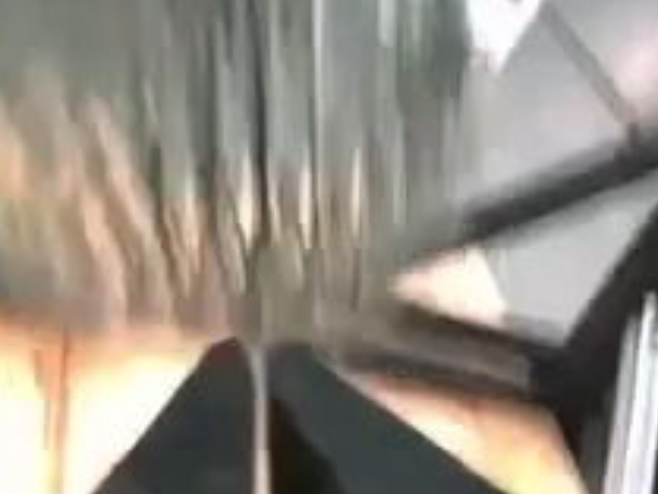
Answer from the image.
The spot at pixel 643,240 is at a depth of 64.1 centimetres.
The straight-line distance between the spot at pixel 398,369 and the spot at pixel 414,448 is 60.7 centimetres.
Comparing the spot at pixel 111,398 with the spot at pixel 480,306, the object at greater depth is the spot at pixel 480,306.
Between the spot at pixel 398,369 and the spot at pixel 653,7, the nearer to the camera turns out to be the spot at pixel 398,369.
